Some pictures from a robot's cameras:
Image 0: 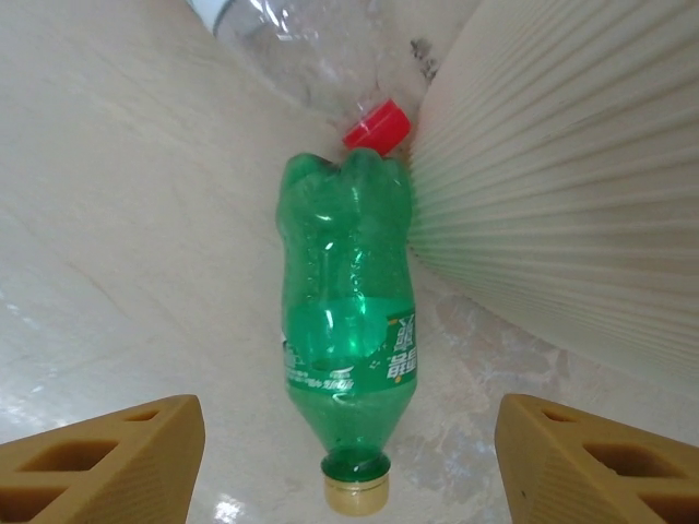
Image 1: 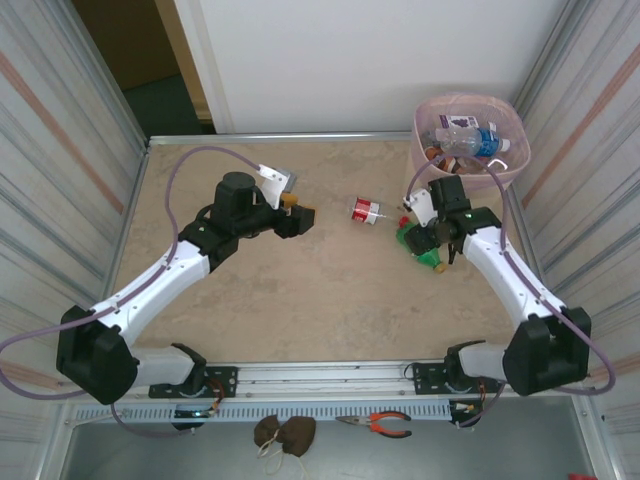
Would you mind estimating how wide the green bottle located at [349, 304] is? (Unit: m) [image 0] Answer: 0.059 meters
